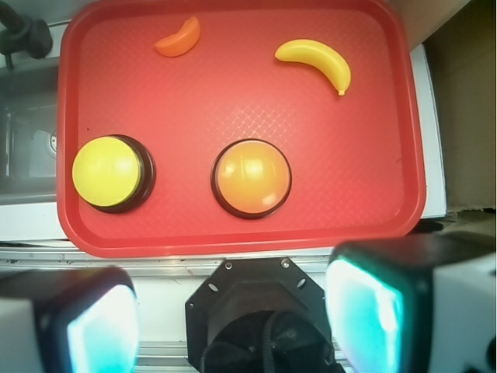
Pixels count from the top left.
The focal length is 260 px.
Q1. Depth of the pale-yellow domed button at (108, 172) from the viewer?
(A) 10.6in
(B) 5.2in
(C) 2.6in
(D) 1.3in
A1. (A) 10.6in

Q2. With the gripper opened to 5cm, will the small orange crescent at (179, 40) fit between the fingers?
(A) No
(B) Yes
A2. (B) Yes

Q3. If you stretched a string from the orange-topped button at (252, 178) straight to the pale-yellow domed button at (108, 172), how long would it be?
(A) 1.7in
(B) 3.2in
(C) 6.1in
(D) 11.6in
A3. (C) 6.1in

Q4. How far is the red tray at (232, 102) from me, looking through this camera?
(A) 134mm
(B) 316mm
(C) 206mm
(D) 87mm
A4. (B) 316mm

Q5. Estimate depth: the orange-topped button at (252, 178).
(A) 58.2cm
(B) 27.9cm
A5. (B) 27.9cm

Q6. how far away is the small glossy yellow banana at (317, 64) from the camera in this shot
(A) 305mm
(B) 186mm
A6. (A) 305mm

